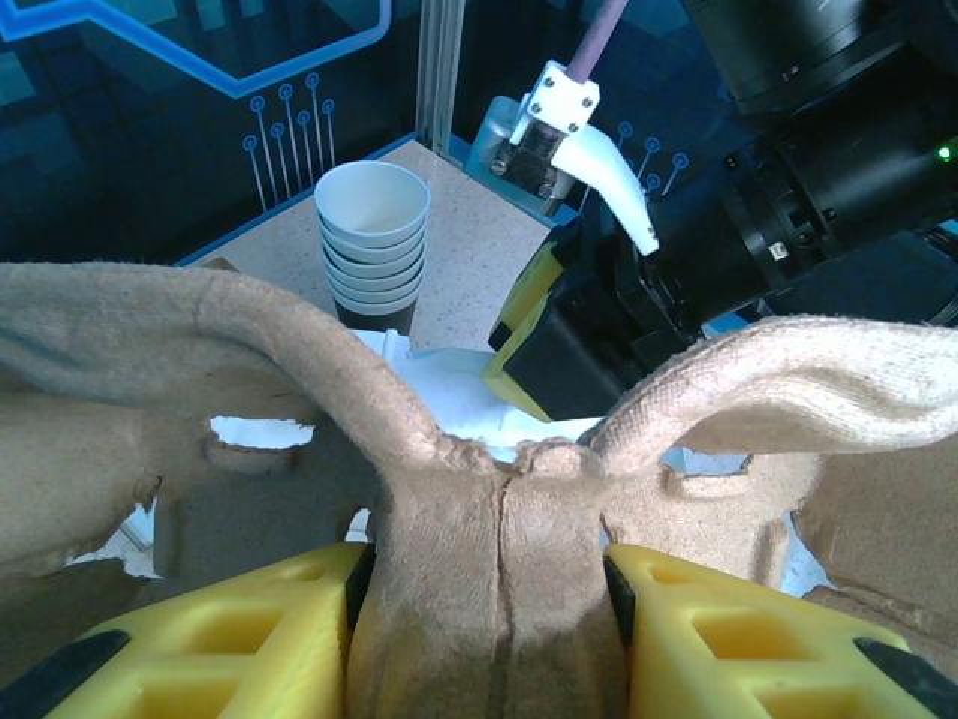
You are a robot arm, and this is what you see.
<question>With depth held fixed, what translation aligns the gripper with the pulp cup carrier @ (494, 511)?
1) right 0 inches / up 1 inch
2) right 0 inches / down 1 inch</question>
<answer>1</answer>
